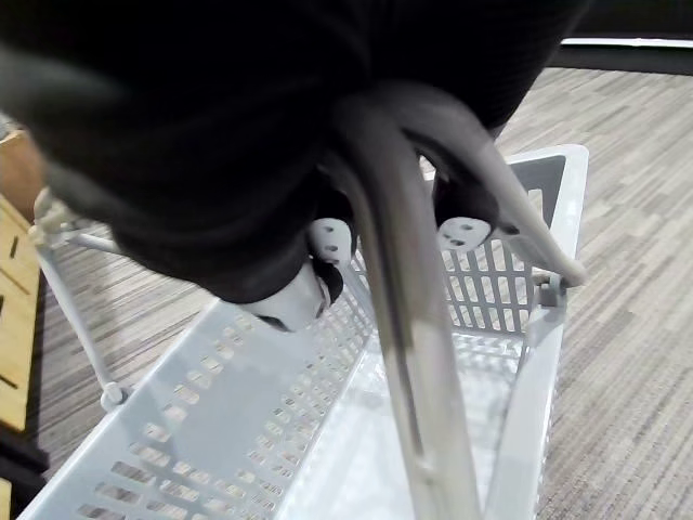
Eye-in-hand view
sensor-to-perforated basket wall at (217,433) distance ... 11 in
point (624,156) ↔ the perforated basket wall at (217,433) distance ... 49 in
straight-line distance point (467,384) to point (427,304) ... 14 in
range to point (253,335) ... 11 in
